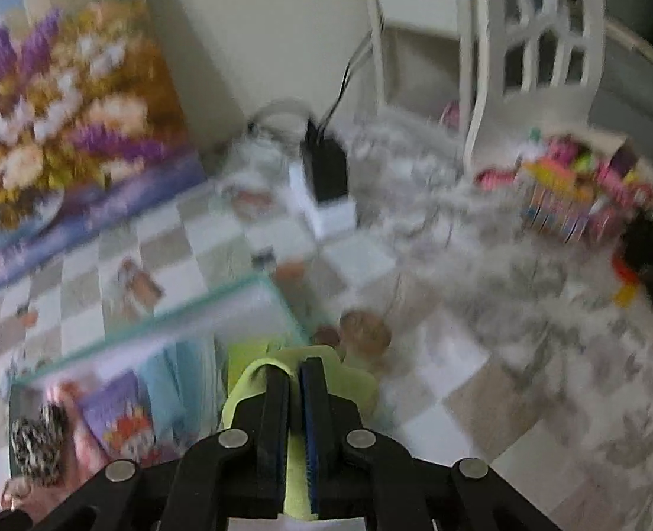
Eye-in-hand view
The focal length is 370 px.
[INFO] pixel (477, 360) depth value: 11.2 in
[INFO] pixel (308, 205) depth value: 16.3 in
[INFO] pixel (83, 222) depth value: 17.3 in
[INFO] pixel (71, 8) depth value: 11.7 in
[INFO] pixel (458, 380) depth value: 10.8 in
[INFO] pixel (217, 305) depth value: 12.9 in
